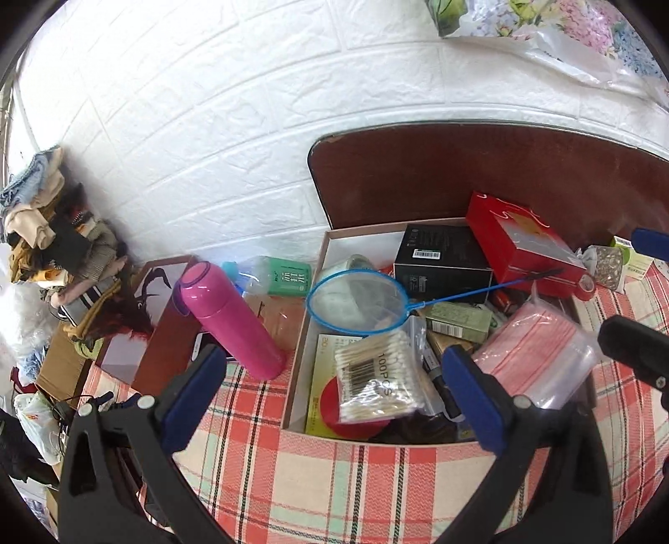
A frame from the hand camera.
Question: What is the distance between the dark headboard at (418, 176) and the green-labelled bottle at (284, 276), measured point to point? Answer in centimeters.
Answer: 22.5 cm.

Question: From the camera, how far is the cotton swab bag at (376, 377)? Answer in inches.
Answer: 7.5 in.

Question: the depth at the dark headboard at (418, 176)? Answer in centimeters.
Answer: 27.0 cm.

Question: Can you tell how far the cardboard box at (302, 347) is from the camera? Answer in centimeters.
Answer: 25.3 cm.

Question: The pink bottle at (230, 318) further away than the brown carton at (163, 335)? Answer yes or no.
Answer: No.

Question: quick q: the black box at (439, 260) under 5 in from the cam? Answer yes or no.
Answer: No.

